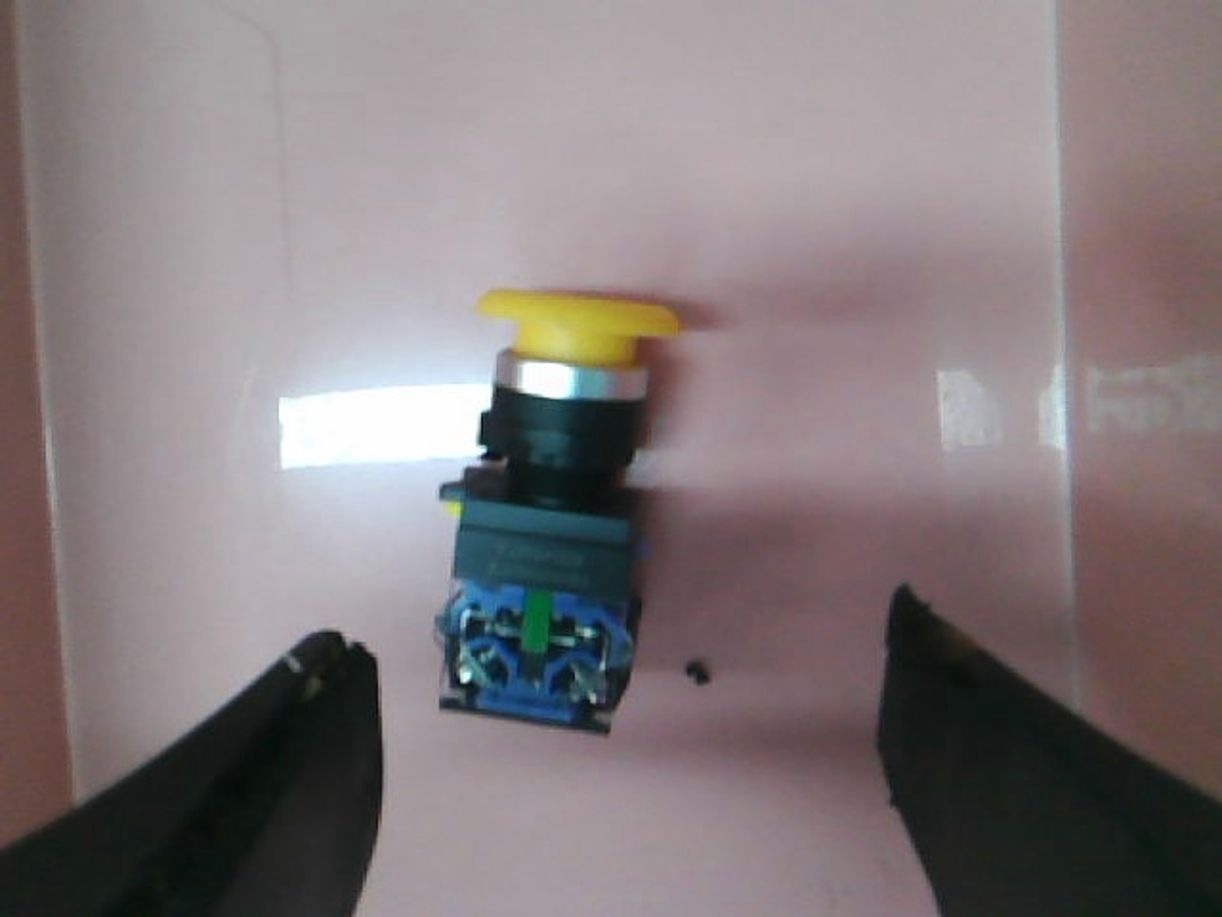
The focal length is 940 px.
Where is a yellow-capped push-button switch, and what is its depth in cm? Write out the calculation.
Pixel: (575, 329)
Endpoints: (573, 363), (581, 294)
Size in the image = √((581 − 573)² + (363 − 294)²) = 69 px
Physical size ≈ 1.2 cm
Distance from the camera = focal length × physical size ÷ size in the image = 940 × 1.2 ÷ 69 = 16.3 cm
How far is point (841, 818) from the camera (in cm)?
20.0
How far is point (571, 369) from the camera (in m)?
0.16
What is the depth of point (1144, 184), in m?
0.16
